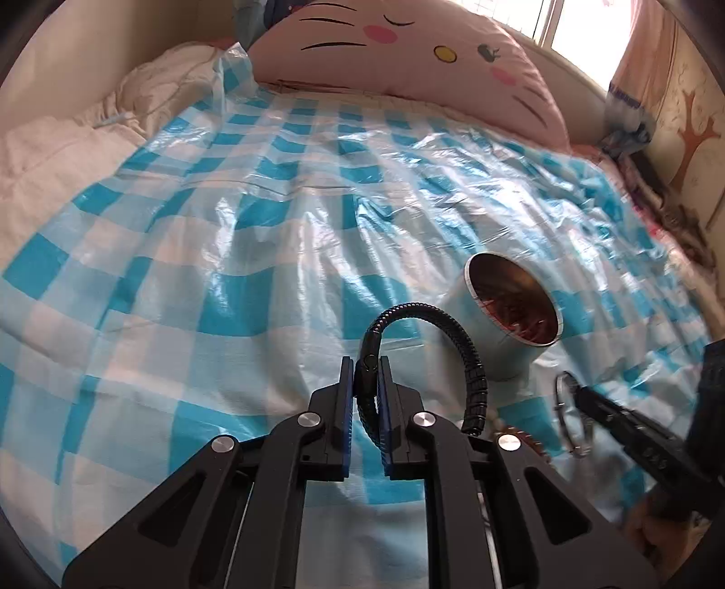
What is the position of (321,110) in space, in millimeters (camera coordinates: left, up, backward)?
(90, 436, -554)

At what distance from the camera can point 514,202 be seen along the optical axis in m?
0.367

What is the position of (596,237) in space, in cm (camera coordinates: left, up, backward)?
(-46.6, 11.5, -39.5)

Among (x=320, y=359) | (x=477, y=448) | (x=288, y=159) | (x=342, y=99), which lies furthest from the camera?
(x=342, y=99)

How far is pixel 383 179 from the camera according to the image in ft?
1.108

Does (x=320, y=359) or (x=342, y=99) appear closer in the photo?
(x=320, y=359)

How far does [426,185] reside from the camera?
0.366m

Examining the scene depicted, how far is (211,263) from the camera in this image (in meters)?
0.204

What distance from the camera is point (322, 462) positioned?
0.065m

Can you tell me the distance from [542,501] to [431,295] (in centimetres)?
19.6

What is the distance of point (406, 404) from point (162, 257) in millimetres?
216

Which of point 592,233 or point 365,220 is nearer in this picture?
point 365,220

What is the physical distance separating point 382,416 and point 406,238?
0.695 feet

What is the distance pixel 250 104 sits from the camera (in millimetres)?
487

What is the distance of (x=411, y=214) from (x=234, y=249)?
0.183m

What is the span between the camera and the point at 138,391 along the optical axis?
0.118 metres

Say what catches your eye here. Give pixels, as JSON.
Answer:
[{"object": "black braided bracelet", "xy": [471, 358]}]

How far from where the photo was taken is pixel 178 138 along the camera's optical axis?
1.004ft
